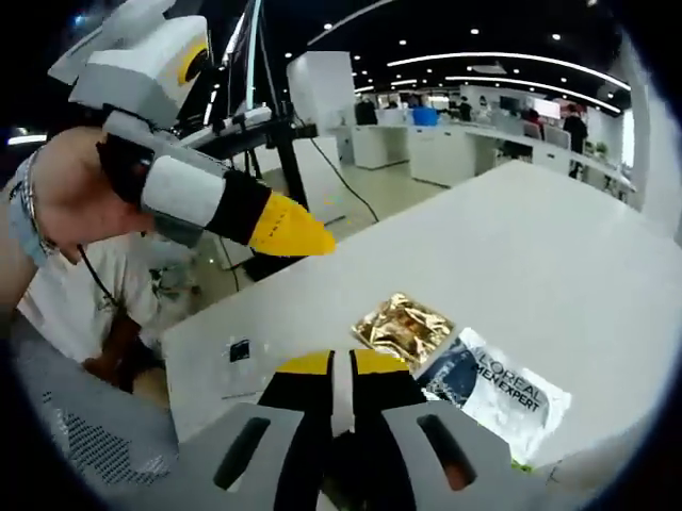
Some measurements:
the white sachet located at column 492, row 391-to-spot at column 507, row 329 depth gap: 4.0 cm
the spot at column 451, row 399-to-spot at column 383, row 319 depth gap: 7.3 cm
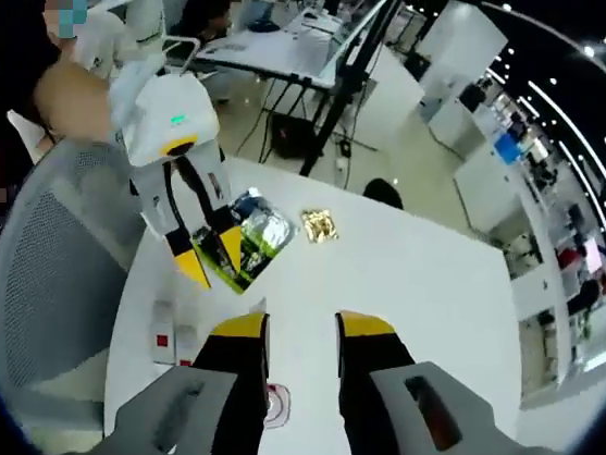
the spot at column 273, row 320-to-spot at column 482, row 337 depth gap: 12.4 cm
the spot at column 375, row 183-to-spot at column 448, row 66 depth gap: 123.6 cm
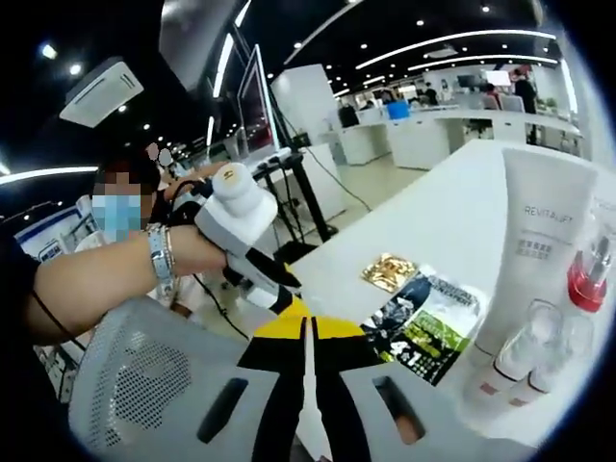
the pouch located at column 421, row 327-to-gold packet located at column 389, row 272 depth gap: 9.4 cm
